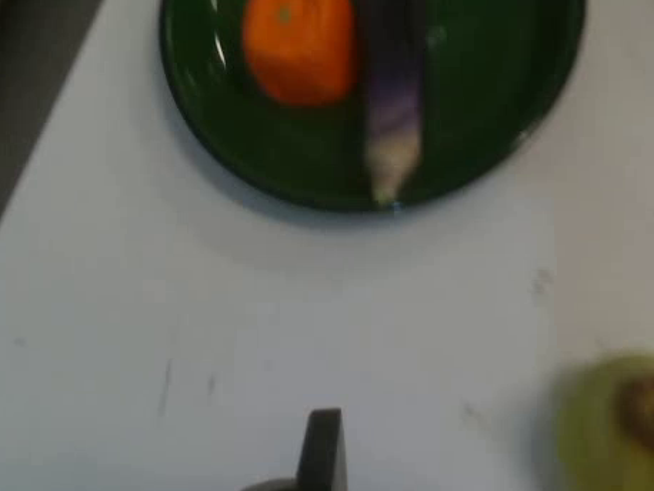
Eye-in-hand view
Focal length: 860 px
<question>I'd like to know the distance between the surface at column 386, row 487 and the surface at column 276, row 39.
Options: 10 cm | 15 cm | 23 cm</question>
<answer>23 cm</answer>
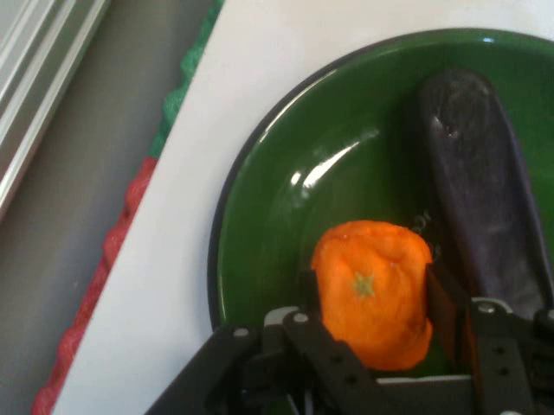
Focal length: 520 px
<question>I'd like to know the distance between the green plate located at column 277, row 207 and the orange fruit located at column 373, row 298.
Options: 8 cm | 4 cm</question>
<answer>8 cm</answer>
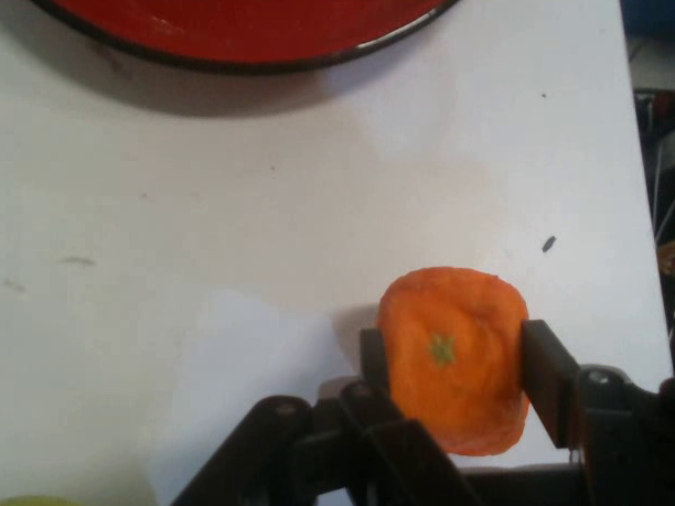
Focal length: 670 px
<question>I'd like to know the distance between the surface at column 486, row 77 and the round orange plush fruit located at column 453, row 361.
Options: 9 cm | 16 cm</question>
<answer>16 cm</answer>
